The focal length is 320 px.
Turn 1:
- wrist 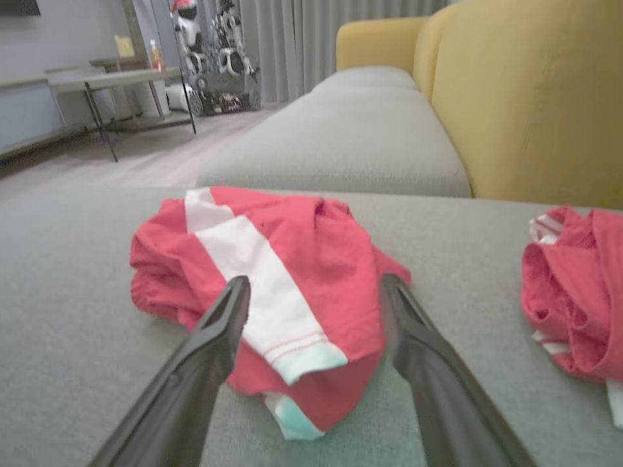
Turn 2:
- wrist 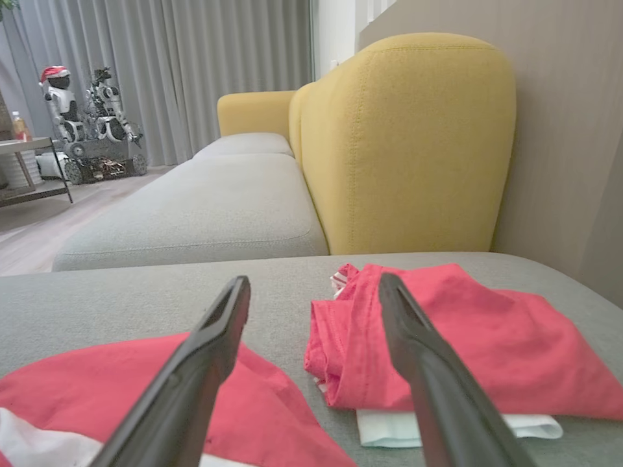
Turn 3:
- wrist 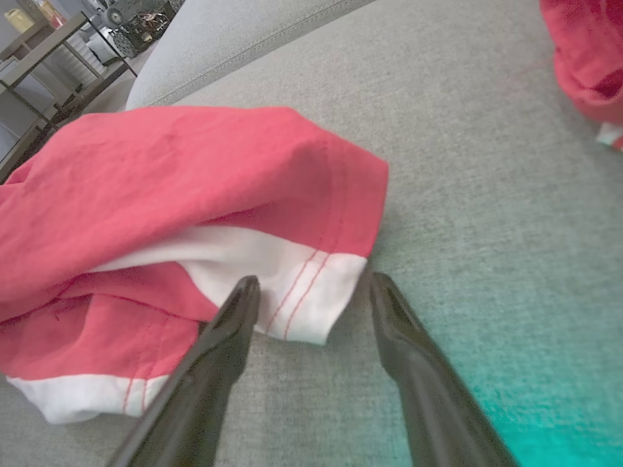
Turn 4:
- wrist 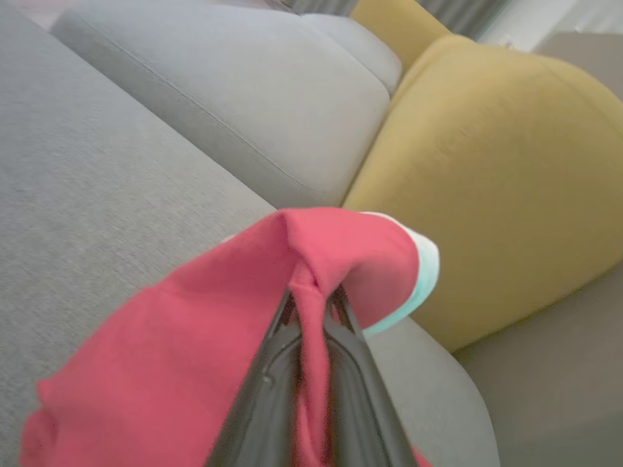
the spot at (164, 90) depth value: 51 centimeters
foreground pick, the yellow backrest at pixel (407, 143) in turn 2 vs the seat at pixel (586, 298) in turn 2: the seat
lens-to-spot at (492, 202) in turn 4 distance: 39 centimeters
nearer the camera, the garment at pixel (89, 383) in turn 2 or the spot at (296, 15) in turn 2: the garment at pixel (89, 383) in turn 2
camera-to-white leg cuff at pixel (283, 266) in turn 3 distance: 11 centimeters
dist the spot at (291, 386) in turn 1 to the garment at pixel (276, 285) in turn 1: 5 centimeters
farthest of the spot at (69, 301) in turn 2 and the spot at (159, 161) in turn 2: the spot at (159, 161) in turn 2
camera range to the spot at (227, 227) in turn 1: 23 centimeters
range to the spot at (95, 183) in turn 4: 26 centimeters
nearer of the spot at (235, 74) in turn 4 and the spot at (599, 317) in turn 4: the spot at (599, 317) in turn 4
